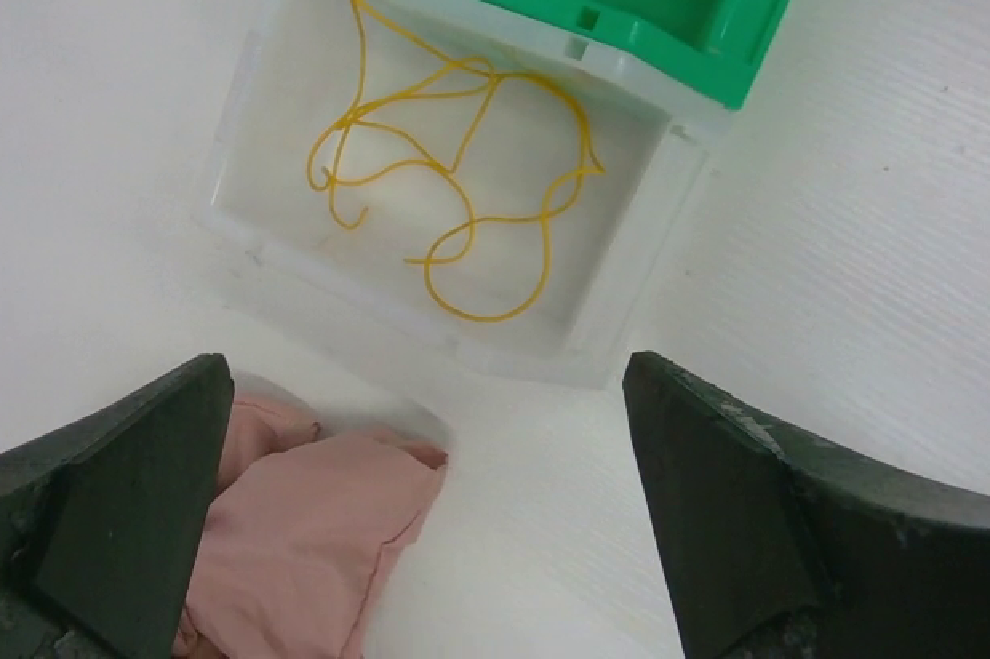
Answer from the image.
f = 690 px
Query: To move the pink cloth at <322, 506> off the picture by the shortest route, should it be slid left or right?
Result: Left.
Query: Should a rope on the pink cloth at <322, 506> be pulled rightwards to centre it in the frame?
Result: Yes.
